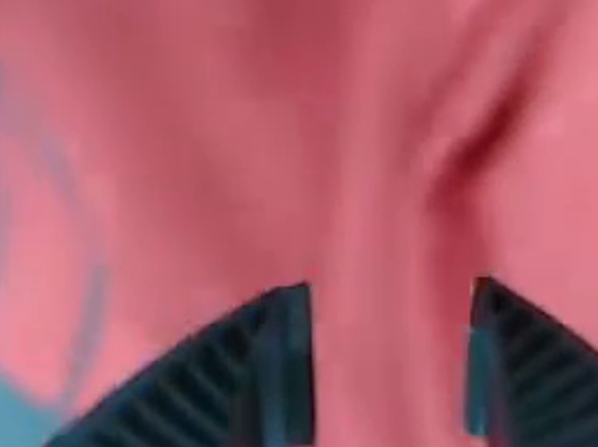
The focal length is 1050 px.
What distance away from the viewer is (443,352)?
0.19 metres

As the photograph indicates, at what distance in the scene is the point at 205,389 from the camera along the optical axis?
113 millimetres

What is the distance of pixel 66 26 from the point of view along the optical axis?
0.597 feet

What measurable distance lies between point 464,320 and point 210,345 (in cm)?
7.7

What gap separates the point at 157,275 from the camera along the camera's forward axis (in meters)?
0.19

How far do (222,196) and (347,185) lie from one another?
0.02 m

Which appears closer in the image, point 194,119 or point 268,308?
point 268,308

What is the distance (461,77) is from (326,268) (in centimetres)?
4.2

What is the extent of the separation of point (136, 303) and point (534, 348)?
9.7 cm

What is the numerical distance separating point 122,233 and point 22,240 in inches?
0.71

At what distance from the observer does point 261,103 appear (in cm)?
18.1

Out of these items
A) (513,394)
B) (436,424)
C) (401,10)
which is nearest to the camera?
(513,394)

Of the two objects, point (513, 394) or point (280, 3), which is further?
point (280, 3)

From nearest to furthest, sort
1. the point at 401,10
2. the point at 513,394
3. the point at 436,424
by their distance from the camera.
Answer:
the point at 513,394, the point at 401,10, the point at 436,424

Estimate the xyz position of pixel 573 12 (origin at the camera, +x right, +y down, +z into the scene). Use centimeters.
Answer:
(4.5, -3.4, 16.7)

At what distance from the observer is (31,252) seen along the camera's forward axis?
0.639 ft

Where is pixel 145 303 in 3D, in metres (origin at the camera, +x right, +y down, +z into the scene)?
(-0.028, 0.014, 0.196)

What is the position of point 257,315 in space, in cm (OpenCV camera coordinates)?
(-0.5, 1.1, 12.7)

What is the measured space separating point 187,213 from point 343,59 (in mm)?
40

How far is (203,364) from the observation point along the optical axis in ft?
0.39

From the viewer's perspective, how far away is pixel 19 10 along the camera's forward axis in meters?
0.18

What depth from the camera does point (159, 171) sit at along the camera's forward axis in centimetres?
18.8

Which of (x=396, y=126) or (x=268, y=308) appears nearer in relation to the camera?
(x=268, y=308)
